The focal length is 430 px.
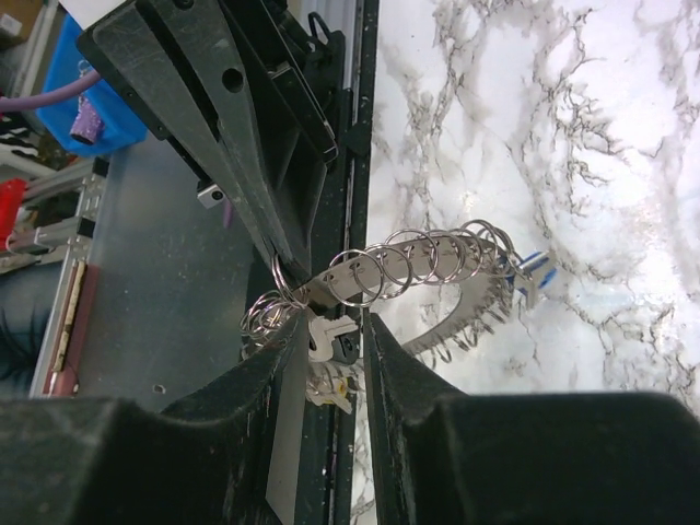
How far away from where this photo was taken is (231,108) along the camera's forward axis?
0.542 ft

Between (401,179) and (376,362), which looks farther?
(401,179)

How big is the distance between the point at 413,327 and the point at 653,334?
18.0 centimetres

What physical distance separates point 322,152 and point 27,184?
3.067ft

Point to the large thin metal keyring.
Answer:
[438, 264]

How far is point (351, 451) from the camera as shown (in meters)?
0.389

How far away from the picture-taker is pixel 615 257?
32.0 centimetres

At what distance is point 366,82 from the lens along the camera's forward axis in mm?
506

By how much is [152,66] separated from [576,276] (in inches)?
12.33

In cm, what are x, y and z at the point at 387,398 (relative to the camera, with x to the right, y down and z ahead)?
(0.6, 2.5, 7.9)

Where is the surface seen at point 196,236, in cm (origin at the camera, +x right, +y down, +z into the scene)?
(-21.4, -3.8, 58.6)

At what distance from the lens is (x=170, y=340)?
1.824 ft

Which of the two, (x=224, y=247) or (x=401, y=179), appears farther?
(x=224, y=247)

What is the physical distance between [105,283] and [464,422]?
0.751 metres

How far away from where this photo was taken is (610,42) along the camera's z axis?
36.5cm

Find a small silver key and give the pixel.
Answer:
(329,342)

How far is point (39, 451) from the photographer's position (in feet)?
0.104

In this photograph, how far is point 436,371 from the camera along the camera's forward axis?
0.368m

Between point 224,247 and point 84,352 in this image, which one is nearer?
point 224,247
